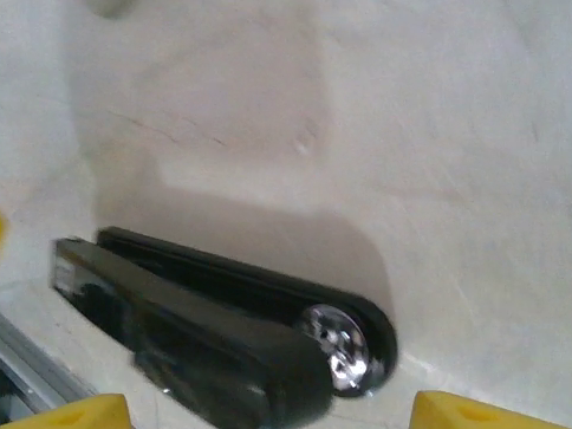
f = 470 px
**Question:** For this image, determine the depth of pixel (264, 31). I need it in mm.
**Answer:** The camera is 176 mm from pixel (264, 31).

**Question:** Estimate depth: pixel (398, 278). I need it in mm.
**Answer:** That's 154 mm.

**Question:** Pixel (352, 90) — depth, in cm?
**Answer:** Estimated at 16.0 cm.

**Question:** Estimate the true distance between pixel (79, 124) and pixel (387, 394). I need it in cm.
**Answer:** Somewhere around 19.6 cm.

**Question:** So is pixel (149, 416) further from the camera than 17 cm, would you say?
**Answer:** yes

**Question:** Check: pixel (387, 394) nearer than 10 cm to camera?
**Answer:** no

